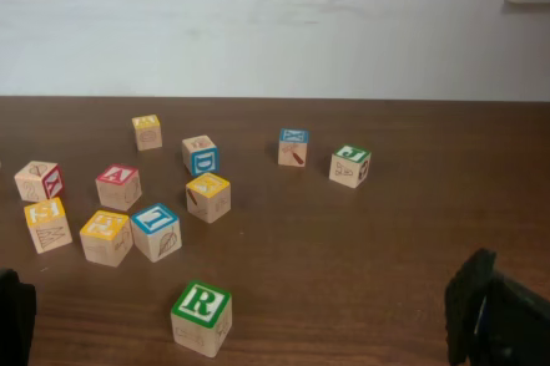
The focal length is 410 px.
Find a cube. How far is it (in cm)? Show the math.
Location: (201, 315)
Endpoints: (188, 346), (215, 287)
Apparent span = sqrt((215 - 188)^2 + (346 - 287)^2) = 65 px
Real span ≈ 4.1 cm
Depth = focal length * real span / apparent span = 410 * 4.1 / 65 = 25.9 cm
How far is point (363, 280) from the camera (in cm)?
31.1
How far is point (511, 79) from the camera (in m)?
0.580
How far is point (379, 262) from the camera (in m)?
0.328
